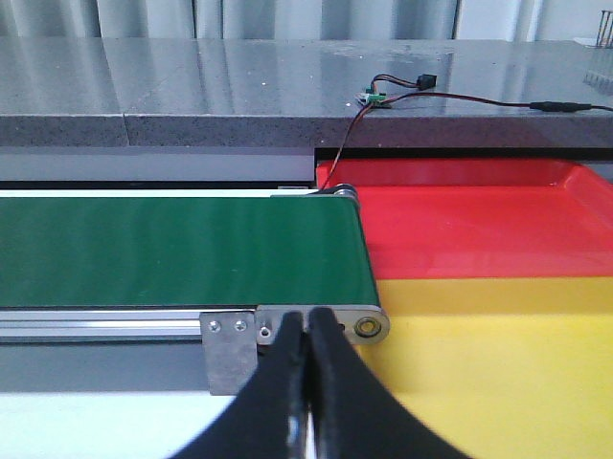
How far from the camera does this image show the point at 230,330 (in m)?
0.288

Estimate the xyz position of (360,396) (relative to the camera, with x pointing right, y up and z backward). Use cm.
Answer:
(0.9, -2.8, -7.6)

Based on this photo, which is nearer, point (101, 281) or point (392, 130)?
point (101, 281)

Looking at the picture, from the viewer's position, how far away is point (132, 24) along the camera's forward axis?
113.4 cm

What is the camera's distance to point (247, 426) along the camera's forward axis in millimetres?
68

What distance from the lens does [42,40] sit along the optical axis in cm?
101.2

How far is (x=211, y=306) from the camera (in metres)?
0.286

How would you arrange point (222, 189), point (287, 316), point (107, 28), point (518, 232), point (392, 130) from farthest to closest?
point (107, 28) > point (222, 189) > point (392, 130) > point (518, 232) > point (287, 316)

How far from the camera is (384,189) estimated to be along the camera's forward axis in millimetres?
588

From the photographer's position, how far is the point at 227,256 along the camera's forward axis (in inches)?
13.10

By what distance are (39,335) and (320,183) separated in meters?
0.340

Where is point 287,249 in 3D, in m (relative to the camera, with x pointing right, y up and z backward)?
(-0.011, -0.022, -0.342)

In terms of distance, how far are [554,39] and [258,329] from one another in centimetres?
112.6

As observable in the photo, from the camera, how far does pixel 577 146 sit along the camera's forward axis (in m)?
0.558

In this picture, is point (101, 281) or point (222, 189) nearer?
point (101, 281)

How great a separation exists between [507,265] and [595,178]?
0.196 m

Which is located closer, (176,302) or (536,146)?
(176,302)

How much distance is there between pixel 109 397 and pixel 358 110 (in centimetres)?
40.3

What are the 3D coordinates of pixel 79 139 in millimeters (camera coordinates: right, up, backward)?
(-260, 93, -554)

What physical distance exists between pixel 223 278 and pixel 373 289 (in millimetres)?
97

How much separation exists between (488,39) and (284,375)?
120.5 centimetres

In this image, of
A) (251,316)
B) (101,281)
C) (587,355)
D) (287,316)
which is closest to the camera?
(287,316)

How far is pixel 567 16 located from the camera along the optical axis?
1.082 m
